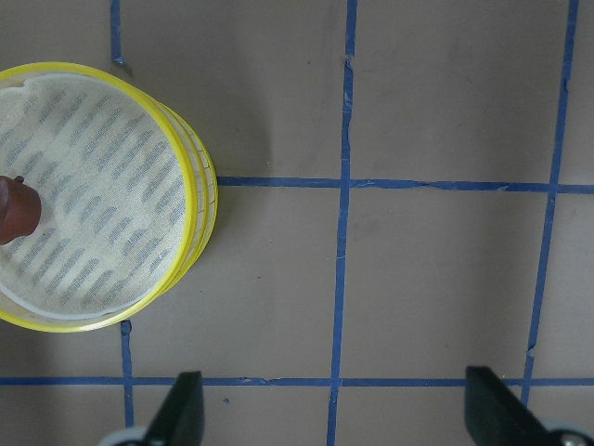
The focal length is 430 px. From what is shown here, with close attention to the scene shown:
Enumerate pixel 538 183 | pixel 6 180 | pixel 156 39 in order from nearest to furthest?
pixel 6 180 < pixel 156 39 < pixel 538 183

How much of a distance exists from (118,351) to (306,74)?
379mm

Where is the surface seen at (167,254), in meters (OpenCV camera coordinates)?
(-0.119, 0.028, 0.391)

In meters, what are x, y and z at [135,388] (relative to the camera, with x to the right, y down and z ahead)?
(-0.193, 0.196, 0.511)

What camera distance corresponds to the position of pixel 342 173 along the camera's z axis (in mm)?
476

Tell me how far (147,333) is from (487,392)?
445 millimetres

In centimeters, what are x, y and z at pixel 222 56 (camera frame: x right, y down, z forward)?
(-8.0, -17.4, 45.1)

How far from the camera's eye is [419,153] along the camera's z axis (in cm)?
47.4

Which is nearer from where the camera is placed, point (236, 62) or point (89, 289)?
point (89, 289)

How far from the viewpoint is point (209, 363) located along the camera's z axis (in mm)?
509

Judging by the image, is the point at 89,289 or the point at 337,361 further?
the point at 337,361

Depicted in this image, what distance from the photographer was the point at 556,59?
464mm

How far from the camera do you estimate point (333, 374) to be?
51.7cm

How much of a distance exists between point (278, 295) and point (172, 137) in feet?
0.751

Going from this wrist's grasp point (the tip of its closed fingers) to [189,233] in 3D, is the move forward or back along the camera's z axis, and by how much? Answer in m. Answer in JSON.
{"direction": "forward", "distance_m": 0.195}

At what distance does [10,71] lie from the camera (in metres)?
0.329

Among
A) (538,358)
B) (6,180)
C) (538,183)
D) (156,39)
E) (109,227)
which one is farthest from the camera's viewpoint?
(538,358)

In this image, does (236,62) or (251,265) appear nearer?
(236,62)

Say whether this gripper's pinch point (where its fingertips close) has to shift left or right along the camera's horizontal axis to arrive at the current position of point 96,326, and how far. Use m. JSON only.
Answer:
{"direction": "left", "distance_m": 0.183}

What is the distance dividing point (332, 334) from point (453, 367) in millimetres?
153

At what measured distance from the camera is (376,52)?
0.456 metres

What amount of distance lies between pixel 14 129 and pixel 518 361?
0.590m

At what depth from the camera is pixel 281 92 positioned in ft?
1.508

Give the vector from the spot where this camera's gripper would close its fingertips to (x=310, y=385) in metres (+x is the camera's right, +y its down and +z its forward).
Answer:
(0.002, 0.137, 0.358)

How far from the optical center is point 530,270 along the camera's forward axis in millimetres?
503

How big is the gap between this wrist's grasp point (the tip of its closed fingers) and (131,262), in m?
0.285

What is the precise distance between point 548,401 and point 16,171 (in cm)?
63.9
